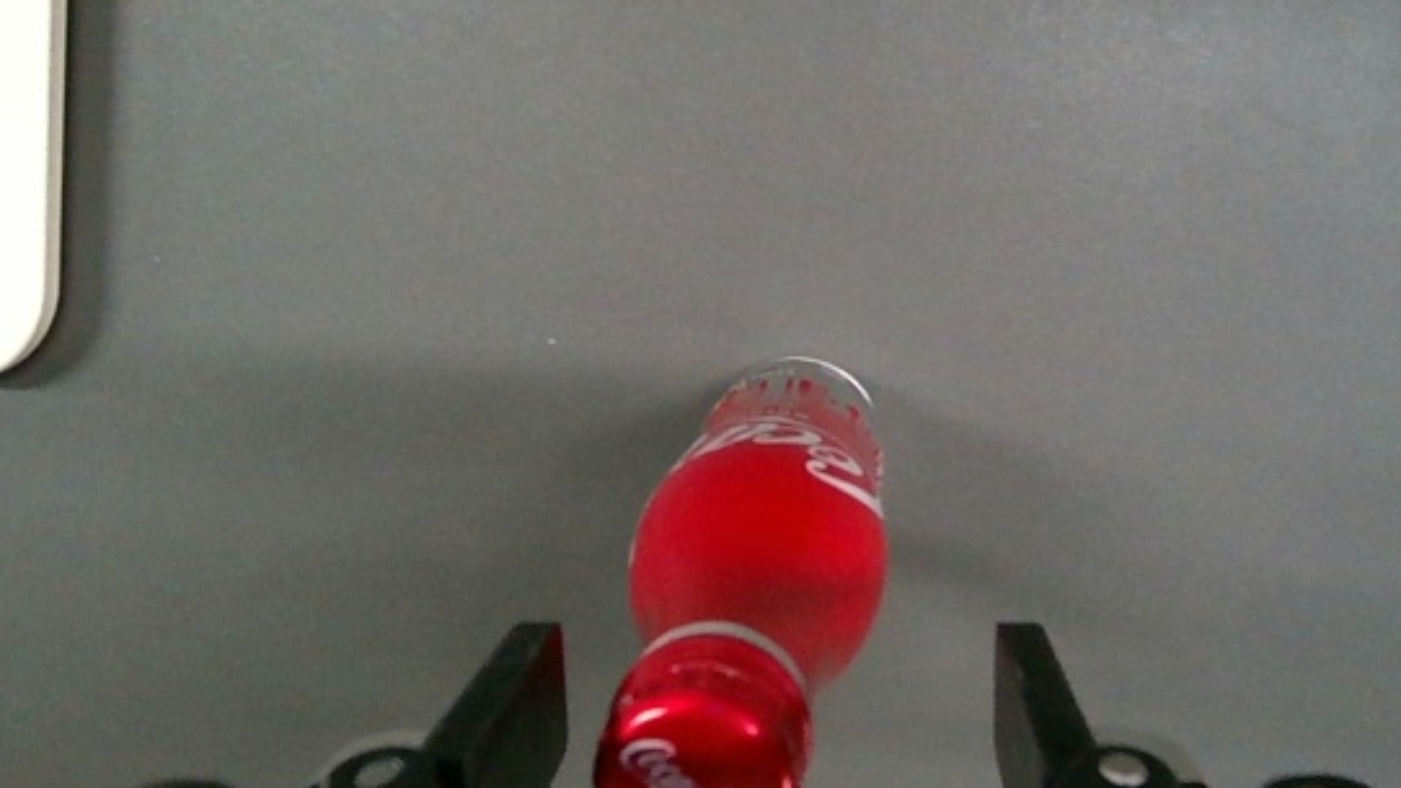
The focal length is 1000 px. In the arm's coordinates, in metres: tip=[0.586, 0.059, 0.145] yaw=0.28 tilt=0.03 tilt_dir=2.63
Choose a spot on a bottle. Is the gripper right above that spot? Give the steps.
Bottle: pixel (756, 564)
Spot straight below the gripper: (766, 661)
Offset right in the picture ≈ -0.003 m
Offset up in the picture ≈ 0.012 m
Picture right, in the arm's axes = (cos(yaw), sin(yaw)) = (cos(0.28), sin(0.28)) = (0.961, 0.276)
Picture up, in the arm's axes = (-sin(yaw), cos(yaw)) = (-0.276, 0.961)
Move = offset right · picture right + offset up · picture up = -0.003 · (0.961, 0.276) + 0.012 · (-0.276, 0.961) = (-0.006, 0.011) m
New position = tip + move = (0.586, 0.059) + (-0.006, 0.011) = (0.580, 0.070) m
Length of the move = √((-0.006)² + 0.011²) = 0.013 m
Lined up (within 0.02 m)? 0.013 < 0.02, so yes
